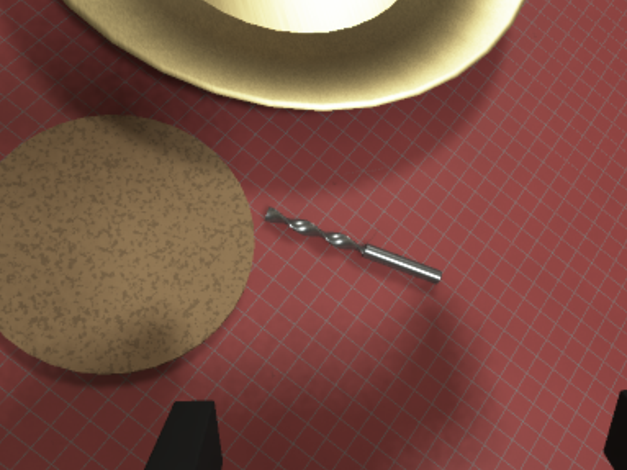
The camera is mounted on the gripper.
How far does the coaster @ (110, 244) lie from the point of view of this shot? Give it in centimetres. I'd estimate 19.9 centimetres.
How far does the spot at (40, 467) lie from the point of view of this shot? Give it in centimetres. I'd estimate 17.7 centimetres.
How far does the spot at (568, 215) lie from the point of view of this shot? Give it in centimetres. I'd estimate 23.9 centimetres.
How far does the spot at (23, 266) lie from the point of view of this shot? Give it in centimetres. I'd estimate 19.2 centimetres.
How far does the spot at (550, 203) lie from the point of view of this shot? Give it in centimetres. I'd estimate 23.9 centimetres.
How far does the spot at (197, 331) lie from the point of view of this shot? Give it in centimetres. I'd estimate 19.4 centimetres.
